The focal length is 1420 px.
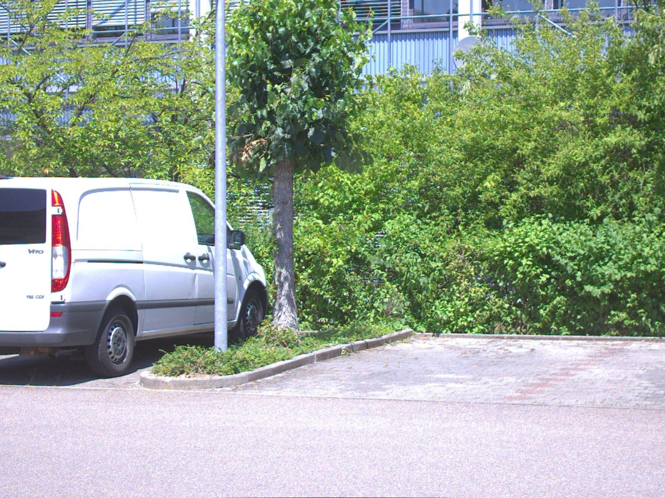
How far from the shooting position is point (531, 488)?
8056 mm

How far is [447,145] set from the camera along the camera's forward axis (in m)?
18.9

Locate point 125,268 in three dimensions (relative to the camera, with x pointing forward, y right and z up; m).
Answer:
(13.37, -1.95, -0.18)

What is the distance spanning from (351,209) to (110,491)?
11259 millimetres

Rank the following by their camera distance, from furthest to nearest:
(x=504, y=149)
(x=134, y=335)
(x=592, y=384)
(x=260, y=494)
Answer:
(x=504, y=149)
(x=134, y=335)
(x=592, y=384)
(x=260, y=494)

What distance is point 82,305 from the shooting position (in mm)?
12648

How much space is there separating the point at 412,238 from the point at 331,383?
5.06m

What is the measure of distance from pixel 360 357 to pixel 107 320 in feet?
9.04

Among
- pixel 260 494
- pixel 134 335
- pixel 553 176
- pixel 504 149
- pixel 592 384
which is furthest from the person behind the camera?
pixel 504 149

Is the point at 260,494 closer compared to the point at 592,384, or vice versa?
the point at 260,494

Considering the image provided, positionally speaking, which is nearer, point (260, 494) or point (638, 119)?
point (260, 494)

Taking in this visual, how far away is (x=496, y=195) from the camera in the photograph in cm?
1733

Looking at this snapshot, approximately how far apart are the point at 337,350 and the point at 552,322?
11.2 ft

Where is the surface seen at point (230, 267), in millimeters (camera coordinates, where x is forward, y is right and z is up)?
(13070, -941, -172)

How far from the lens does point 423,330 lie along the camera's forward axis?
54.4 feet

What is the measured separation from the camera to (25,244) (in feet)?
41.8

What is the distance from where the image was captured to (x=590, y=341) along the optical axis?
52.2 ft

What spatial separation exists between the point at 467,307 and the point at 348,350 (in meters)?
2.64

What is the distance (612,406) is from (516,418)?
93cm

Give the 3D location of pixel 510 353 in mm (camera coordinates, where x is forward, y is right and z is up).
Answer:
(14853, 1856, -1087)

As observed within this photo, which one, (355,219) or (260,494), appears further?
(355,219)

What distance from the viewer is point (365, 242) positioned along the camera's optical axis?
17382 mm

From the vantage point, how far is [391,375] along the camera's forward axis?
13072 millimetres
